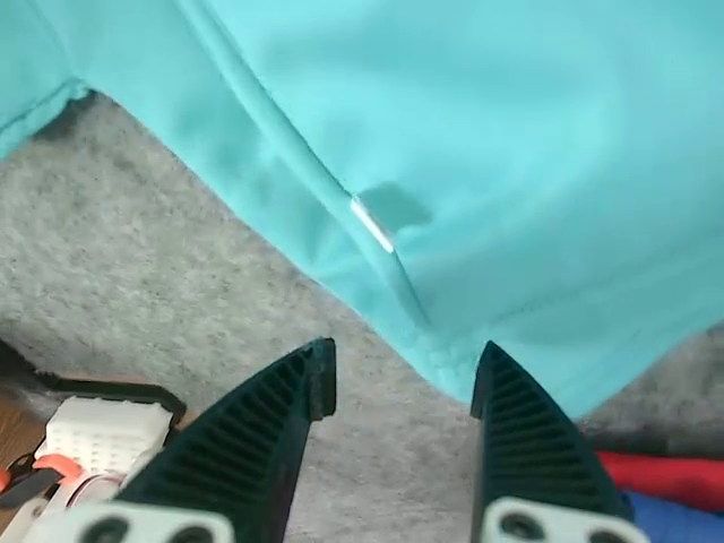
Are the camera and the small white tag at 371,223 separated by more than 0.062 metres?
Yes.
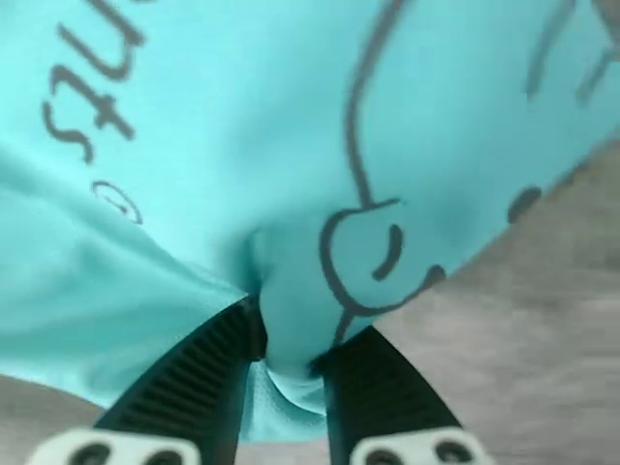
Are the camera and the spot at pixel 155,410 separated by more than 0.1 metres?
No.
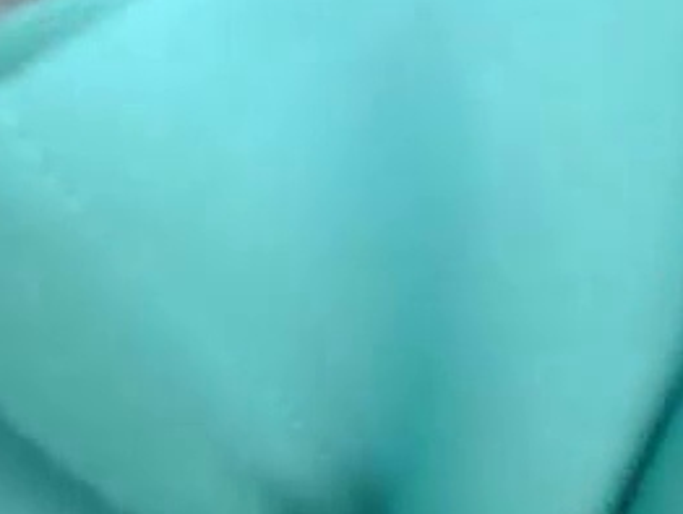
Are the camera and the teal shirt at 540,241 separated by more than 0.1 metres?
No.
